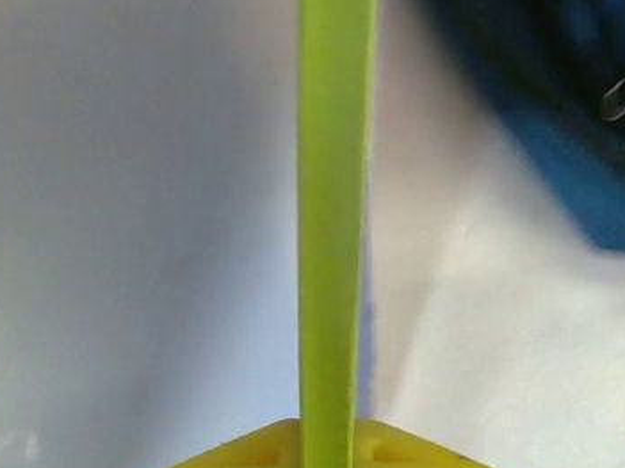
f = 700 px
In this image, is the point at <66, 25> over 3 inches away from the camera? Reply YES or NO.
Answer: YES
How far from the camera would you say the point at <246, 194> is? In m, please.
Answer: 0.219 meters
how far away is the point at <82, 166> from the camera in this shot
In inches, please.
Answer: 7.5 inches
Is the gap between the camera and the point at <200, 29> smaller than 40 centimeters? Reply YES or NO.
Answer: YES
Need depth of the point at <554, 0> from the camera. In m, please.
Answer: 0.226 meters
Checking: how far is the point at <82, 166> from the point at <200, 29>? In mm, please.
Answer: 52 millimeters
